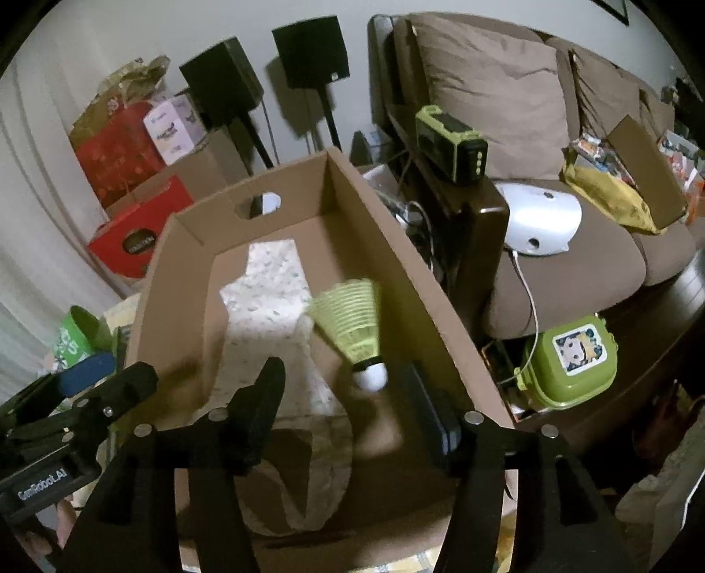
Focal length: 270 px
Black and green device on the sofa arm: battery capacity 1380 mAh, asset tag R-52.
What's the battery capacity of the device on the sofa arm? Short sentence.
Its battery capacity is 1380 mAh.
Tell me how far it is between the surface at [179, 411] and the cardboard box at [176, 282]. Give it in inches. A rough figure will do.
6
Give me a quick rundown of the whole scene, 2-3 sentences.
An open cardboard box sits in front of the gripper, with a yellow-green shuttlecock and a pale speckled cloth-like item inside. To the right is a brown sofa with cushions and assorted items on it, plus a green case near its base. Two black speaker-like boxes on stands and a pile of boxes and bags stand against the wall at the back left.
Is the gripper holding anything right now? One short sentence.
No, the jaws are open and nothing is gripped between them.
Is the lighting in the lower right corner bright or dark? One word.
Dark
